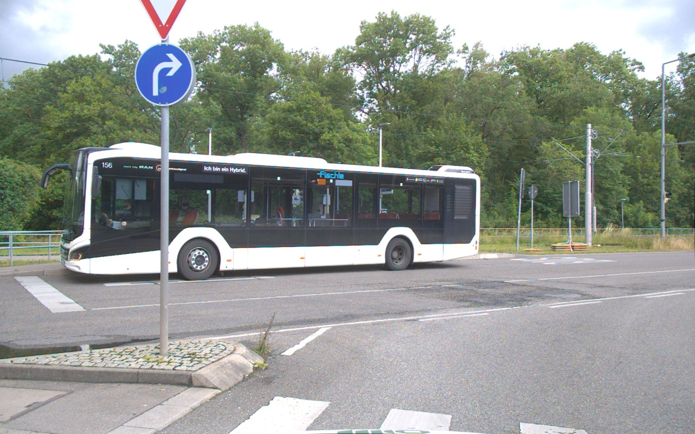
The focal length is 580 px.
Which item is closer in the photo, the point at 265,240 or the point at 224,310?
the point at 224,310

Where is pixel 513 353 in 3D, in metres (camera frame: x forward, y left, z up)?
(6.79, -1.86, -1.55)

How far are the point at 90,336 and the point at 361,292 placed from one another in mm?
5825

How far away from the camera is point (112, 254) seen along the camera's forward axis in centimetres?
1281

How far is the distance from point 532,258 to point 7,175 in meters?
28.5

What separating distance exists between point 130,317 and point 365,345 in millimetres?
4002

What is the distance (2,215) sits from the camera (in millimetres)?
32733

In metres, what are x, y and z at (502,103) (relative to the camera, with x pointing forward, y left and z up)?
(61.38, -15.70, 10.99)

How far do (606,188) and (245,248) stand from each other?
6264 cm

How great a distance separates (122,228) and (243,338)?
22.9ft

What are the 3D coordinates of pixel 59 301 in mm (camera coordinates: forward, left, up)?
(10322, 5196, -1474)

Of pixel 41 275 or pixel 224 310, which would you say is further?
pixel 41 275

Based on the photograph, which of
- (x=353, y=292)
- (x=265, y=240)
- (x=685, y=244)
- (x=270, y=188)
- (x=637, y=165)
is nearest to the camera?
(x=353, y=292)

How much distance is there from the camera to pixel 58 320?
8.43m

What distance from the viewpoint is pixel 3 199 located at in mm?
32915

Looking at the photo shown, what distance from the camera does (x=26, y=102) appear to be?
63514mm

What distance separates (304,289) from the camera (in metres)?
12.3

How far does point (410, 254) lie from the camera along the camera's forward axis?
56.8ft

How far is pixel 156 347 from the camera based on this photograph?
19.7 ft

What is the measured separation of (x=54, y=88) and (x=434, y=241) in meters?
56.3

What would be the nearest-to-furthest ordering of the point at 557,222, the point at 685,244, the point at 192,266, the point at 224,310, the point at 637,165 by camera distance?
the point at 224,310, the point at 192,266, the point at 685,244, the point at 557,222, the point at 637,165

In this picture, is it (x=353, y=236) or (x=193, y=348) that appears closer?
(x=193, y=348)

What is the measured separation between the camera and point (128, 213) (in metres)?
13.4
